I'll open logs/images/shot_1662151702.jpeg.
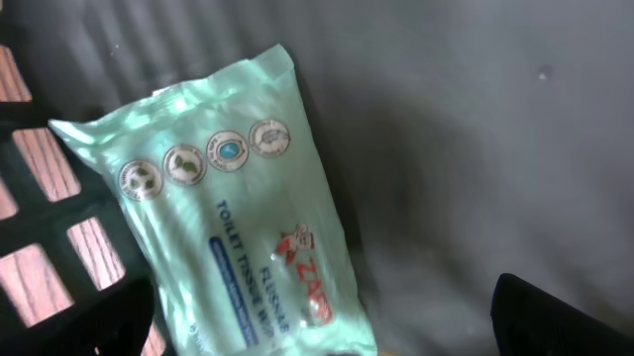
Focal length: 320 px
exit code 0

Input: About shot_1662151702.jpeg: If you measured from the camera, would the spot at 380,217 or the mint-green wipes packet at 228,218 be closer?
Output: The mint-green wipes packet at 228,218, it seems.
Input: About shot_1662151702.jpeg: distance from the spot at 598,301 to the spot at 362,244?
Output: They're about 11.0 centimeters apart.
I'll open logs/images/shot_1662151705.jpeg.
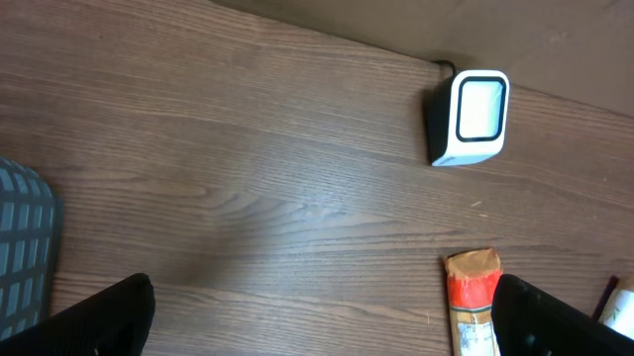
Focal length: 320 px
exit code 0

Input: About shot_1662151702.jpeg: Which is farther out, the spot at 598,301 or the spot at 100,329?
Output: The spot at 598,301 sits farther back.
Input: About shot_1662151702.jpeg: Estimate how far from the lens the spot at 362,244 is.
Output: The depth is 14.6 centimeters.
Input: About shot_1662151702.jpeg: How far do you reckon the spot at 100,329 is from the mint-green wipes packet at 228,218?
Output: About 5.4 centimeters.
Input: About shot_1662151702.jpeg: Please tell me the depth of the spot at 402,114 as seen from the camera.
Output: Depth: 13.3 centimeters.
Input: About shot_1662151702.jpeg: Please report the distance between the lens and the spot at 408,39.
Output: About 12.6 centimeters.
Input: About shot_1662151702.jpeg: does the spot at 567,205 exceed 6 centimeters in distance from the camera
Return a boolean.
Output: true
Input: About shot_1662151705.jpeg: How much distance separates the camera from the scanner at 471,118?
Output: 42.5 centimeters or so.
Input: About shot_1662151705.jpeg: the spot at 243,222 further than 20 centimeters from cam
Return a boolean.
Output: true
